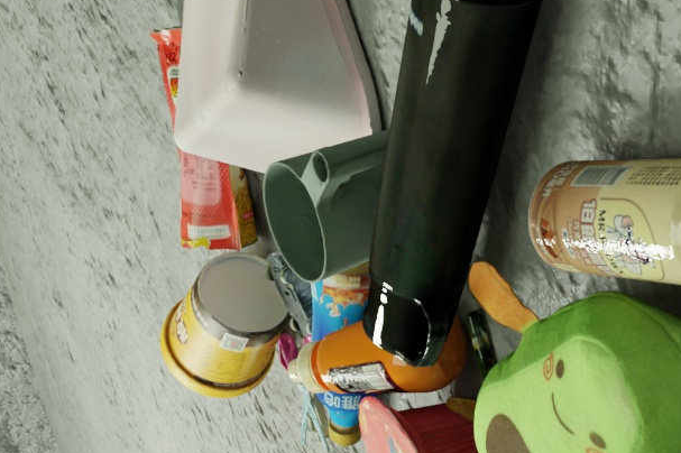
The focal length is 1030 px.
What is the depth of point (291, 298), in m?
0.922
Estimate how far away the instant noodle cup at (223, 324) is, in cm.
102.0
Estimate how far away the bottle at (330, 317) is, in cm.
84.9
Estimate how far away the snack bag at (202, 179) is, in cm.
98.1
